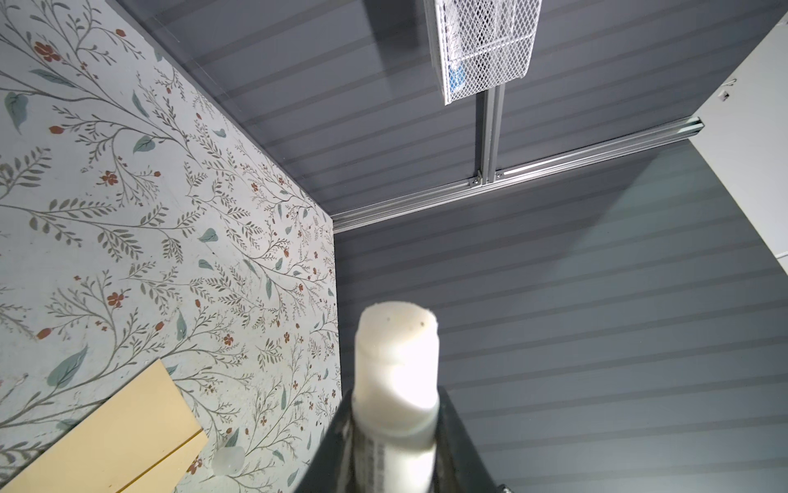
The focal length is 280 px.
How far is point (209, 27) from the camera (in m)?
0.377
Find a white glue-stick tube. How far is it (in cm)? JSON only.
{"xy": [395, 389], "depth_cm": 6.8}
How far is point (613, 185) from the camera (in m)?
0.670
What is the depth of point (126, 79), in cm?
31.1
